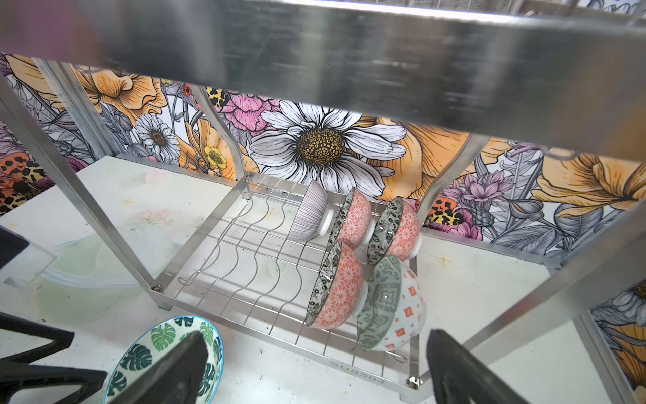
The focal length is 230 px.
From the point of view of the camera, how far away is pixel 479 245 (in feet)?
1.65

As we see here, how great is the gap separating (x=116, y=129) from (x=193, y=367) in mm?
797

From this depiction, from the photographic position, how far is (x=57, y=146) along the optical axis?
57.1 centimetres

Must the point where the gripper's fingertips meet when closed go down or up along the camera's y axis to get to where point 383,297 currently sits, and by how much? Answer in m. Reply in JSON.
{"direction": "down", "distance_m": 0.047}

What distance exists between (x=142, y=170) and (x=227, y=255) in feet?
1.25

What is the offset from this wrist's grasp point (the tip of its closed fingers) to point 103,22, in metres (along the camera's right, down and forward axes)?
(-0.089, -0.127, 0.002)

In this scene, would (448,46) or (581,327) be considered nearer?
(448,46)

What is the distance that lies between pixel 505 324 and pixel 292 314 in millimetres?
286

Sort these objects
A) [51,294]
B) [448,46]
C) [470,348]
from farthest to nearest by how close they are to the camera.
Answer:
[51,294]
[470,348]
[448,46]

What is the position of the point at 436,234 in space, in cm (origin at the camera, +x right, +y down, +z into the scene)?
(27.4, 4.5, 51.4)

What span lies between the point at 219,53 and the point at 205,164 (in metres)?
0.59

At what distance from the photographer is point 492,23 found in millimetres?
63

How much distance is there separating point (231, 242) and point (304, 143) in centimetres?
24.5

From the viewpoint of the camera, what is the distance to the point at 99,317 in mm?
347

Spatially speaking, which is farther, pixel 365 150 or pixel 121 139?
pixel 121 139

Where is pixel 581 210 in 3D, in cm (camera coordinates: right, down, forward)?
(48.6, -0.7, 41.4)

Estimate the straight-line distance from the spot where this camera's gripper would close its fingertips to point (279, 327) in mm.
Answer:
289

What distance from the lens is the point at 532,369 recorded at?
330 millimetres

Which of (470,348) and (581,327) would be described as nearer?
(470,348)

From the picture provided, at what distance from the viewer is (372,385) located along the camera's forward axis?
309mm

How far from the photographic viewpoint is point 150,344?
0.943 feet

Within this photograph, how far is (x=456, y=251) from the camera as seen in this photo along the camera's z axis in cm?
46.8

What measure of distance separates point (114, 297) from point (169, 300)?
143mm

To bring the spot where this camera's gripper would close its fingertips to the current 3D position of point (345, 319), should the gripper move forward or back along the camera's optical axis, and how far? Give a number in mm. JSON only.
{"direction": "forward", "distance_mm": 182}

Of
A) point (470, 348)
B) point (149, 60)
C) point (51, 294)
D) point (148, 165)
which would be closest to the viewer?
point (149, 60)

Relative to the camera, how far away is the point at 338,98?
0.287 ft

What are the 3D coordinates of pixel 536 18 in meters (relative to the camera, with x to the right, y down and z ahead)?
(0.058, -0.049, 0.060)
